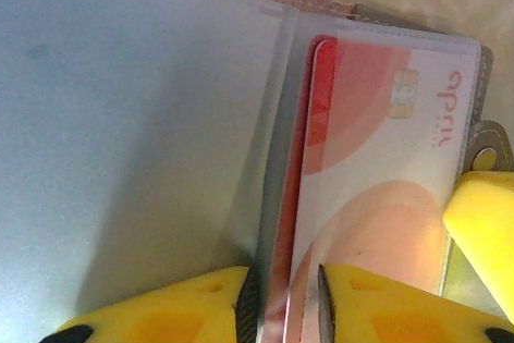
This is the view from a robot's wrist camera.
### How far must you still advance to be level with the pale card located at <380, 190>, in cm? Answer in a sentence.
The fingertips would draw even with the pale card located at <380, 190> after a forward move of 1.3 centimetres.

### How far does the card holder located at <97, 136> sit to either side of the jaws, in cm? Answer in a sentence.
Taken left-right from the claw, the card holder located at <97, 136> is located 3.0 centimetres left.

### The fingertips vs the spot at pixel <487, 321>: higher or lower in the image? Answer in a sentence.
The fingertips are higher in the image.

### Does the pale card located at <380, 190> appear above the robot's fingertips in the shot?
Yes.

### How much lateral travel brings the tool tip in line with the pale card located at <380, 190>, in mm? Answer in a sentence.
The TCP must translate sideways to align with the pale card located at <380, 190>, by 22 millimetres right.

